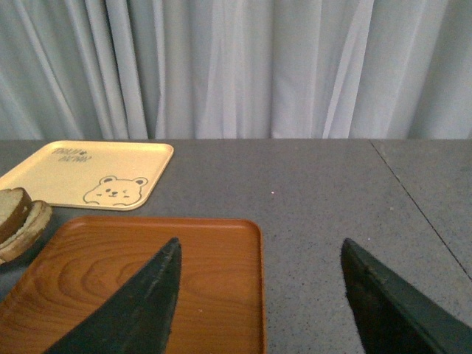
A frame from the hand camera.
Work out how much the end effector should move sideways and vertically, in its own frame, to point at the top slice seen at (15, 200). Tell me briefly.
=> You'd move 11.6 inches left and 5.6 inches down.
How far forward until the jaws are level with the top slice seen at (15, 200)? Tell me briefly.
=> About 9.4 inches along the axis.
